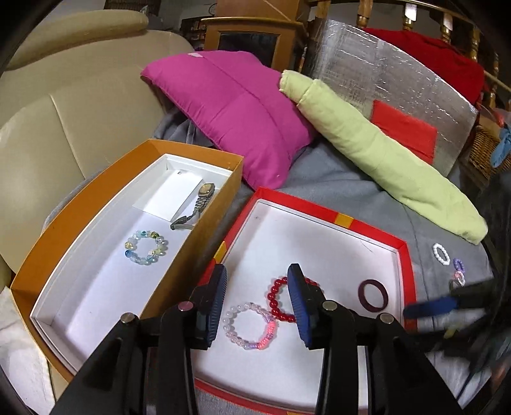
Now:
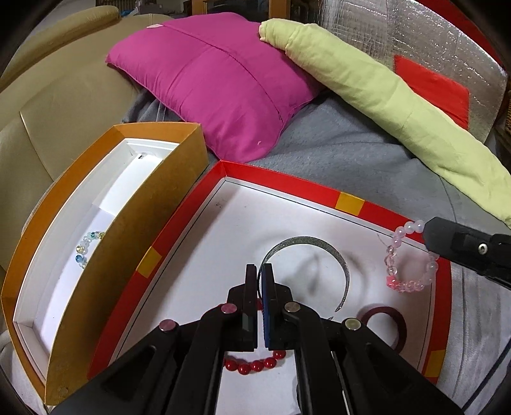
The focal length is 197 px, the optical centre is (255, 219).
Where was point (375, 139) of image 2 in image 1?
[354, 176]
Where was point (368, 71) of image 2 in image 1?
[356, 126]
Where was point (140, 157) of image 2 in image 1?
[178, 173]
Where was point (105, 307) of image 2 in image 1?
[177, 291]
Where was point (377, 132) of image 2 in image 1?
[355, 171]
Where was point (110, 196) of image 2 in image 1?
[154, 202]
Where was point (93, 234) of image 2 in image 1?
[144, 233]
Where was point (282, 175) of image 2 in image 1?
[302, 201]
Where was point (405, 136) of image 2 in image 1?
[377, 175]
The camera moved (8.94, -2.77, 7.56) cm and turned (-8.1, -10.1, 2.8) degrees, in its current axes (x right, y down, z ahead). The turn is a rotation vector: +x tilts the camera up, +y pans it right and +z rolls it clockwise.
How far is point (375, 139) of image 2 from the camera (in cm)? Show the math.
Match in image 1: (354, 176)
Lens distortion: too large to triangulate
Depth ~ 28.9 cm
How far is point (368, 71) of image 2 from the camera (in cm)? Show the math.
Match in image 1: (356, 126)
Lens distortion: too large to triangulate
Depth ~ 20.6 cm
